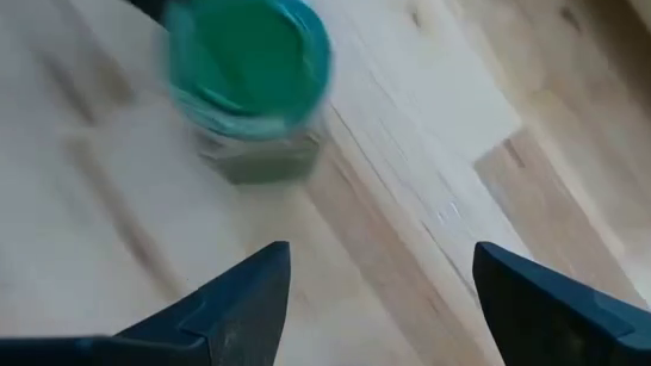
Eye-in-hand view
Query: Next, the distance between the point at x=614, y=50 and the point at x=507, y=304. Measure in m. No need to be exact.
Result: About 0.24 m.
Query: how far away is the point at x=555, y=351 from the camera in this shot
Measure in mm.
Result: Roughly 68 mm.
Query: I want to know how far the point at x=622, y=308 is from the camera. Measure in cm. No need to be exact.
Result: Maybe 6 cm.
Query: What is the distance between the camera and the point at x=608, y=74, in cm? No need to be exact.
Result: Looks like 23 cm.
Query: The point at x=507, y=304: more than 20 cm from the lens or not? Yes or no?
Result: No
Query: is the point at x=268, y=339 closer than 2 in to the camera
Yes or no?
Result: No
